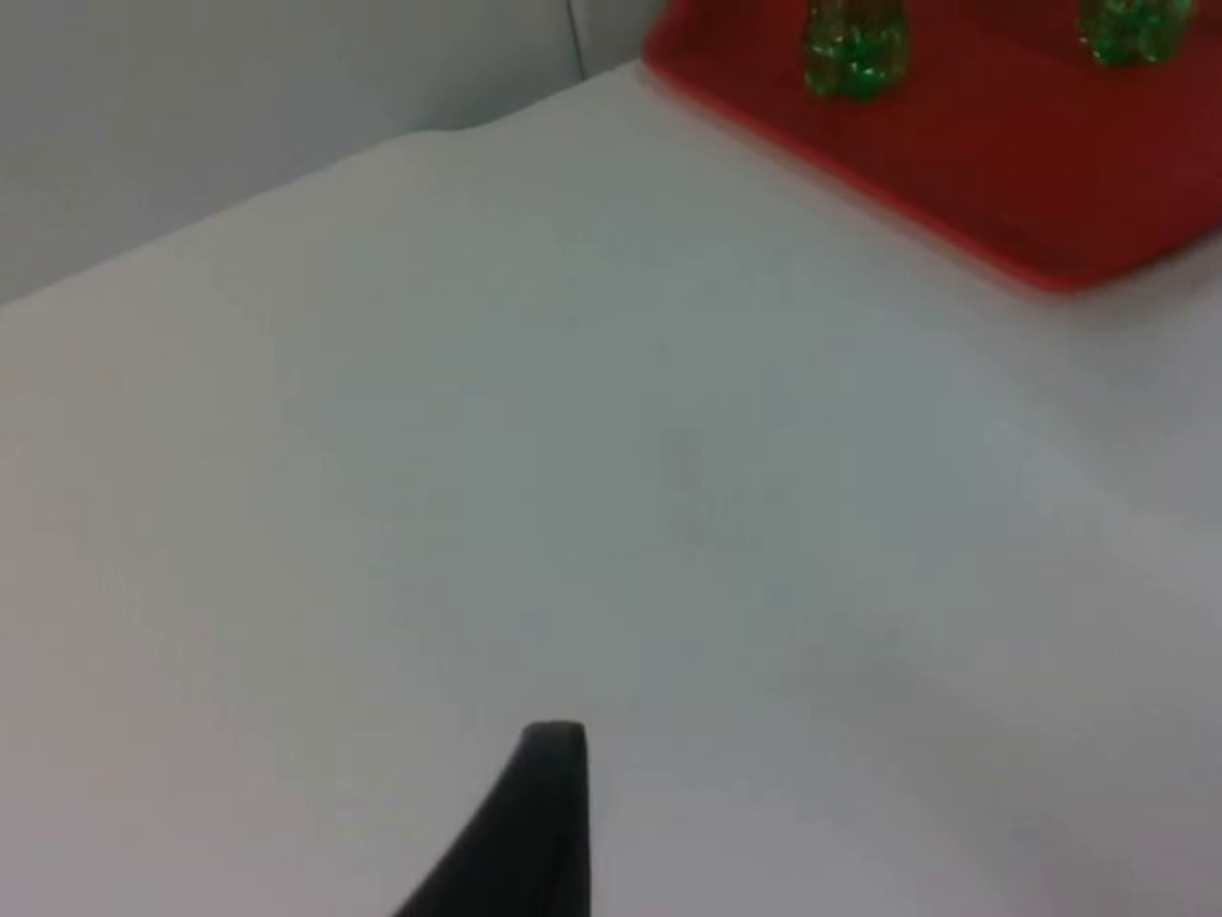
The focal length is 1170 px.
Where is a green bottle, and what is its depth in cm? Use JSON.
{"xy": [854, 39], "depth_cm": 66.6}
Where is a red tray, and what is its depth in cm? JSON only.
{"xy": [1072, 170], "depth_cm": 61.7}
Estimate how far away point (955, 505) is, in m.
0.49
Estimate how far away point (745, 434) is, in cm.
53.7
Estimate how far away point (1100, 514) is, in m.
0.48
